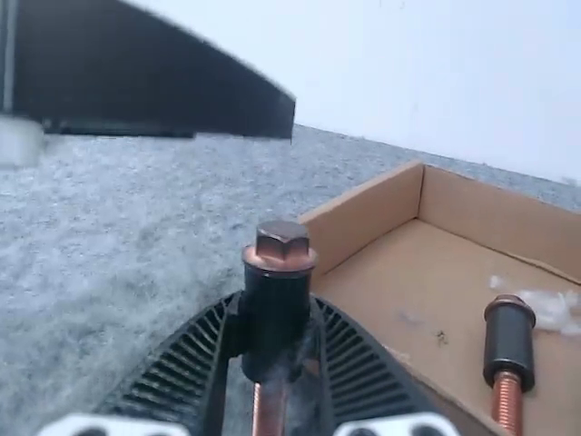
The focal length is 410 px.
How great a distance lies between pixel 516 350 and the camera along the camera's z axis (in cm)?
16.5

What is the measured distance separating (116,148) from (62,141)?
0.053 metres

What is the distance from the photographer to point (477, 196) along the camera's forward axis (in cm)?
24.9

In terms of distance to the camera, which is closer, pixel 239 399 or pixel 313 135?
pixel 239 399

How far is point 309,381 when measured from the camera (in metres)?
0.161

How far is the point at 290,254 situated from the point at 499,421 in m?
0.103

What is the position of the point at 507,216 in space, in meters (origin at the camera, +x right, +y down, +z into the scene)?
(0.123, -0.001, 0.242)

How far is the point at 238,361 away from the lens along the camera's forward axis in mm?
171

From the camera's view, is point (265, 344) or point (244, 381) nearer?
point (265, 344)

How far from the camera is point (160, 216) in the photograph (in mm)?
272

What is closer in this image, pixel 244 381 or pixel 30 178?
pixel 244 381

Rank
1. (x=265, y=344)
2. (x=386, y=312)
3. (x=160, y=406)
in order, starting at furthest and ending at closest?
(x=386, y=312) > (x=265, y=344) > (x=160, y=406)

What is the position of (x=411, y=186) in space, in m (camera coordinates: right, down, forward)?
(0.071, -0.020, 0.259)

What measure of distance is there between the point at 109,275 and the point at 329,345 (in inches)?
6.32

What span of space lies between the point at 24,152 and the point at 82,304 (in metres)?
0.150

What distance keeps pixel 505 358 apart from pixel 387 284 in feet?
0.230

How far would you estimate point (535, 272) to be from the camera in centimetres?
23.6

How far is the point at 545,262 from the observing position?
0.783 feet

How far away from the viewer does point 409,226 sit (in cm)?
26.9

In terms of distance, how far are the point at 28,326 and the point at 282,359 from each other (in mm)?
136

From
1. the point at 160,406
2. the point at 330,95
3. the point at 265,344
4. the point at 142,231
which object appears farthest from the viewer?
the point at 330,95

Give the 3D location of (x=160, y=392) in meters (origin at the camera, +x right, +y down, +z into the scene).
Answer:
(-0.028, 0.035, 0.082)

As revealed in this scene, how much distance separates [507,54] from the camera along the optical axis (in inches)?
13.23
